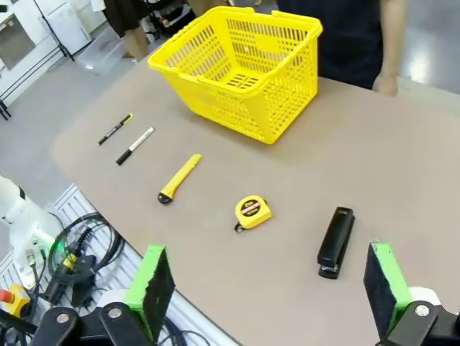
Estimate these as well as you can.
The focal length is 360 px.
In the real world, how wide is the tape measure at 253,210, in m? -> 0.061 metres.
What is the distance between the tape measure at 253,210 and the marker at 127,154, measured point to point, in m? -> 0.420 metres.
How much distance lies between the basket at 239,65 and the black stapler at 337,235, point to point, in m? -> 0.590 metres.
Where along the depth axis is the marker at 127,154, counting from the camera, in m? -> 0.901 metres.
